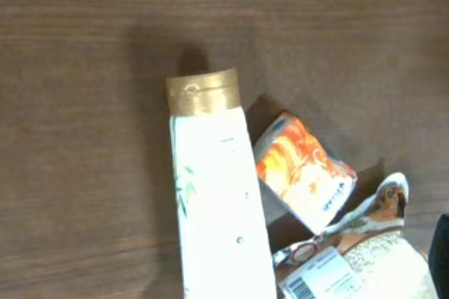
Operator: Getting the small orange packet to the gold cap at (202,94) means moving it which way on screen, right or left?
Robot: left
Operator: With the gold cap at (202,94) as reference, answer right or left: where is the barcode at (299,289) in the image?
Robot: right
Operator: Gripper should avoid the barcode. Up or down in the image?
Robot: up
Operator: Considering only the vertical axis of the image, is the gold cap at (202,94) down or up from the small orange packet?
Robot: up
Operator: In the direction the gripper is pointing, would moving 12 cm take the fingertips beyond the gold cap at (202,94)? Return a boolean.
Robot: False
